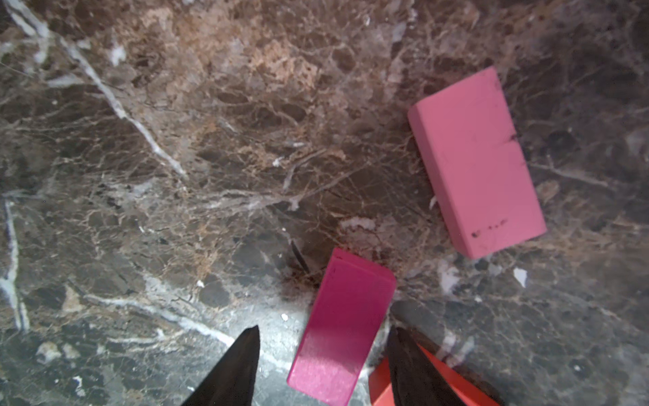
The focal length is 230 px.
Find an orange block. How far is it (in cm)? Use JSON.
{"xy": [465, 391], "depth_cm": 9.8}
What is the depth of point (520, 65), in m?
0.09
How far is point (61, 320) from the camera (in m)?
0.13
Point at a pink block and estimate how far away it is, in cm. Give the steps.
Location: (460, 121)
Edges: (449, 86), (506, 247)
Span in pixels = √((506 − 449)² + (247 − 86)²) = 171 px
Physical span ≈ 6.0 cm
Distance = focal length × physical span / span in pixels = 230 × 6.0 / 171 = 8.1 cm
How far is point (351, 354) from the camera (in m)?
0.10
